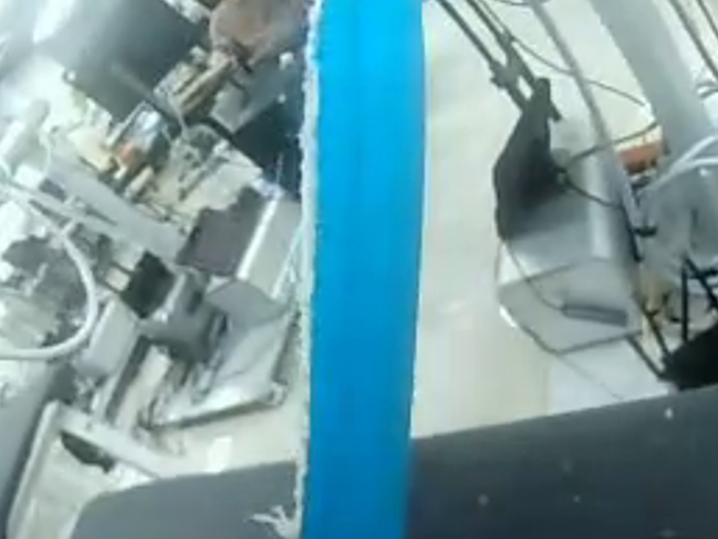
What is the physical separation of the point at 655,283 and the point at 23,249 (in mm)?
3547

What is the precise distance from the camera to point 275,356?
1854mm

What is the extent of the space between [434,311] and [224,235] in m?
0.779

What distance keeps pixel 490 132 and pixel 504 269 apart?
3.691 ft

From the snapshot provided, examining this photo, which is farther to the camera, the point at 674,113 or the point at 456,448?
the point at 674,113

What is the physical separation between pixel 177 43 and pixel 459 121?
1046mm

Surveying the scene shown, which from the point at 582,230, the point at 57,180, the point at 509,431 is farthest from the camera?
the point at 57,180

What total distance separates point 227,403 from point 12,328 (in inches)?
100.53

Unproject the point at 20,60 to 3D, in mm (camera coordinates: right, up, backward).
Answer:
(-3375, 2449, -5200)

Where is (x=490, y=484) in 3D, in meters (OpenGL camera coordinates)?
(0.057, -0.090, -0.237)

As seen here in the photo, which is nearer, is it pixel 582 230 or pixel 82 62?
pixel 582 230

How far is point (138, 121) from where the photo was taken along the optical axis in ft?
7.524

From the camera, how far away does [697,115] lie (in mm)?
804

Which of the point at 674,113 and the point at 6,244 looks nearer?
the point at 674,113

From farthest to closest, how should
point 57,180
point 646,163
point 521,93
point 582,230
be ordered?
point 57,180 > point 521,93 > point 646,163 > point 582,230

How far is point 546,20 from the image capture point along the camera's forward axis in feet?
2.095

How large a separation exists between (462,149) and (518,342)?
0.941m

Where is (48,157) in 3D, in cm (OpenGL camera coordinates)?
(-101.7, 44.1, -178.9)

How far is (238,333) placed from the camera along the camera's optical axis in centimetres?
212.6

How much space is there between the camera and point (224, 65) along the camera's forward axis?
2164 millimetres

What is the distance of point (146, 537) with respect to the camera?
419 mm

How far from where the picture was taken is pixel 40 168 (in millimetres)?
1794

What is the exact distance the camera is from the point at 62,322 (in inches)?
136.00
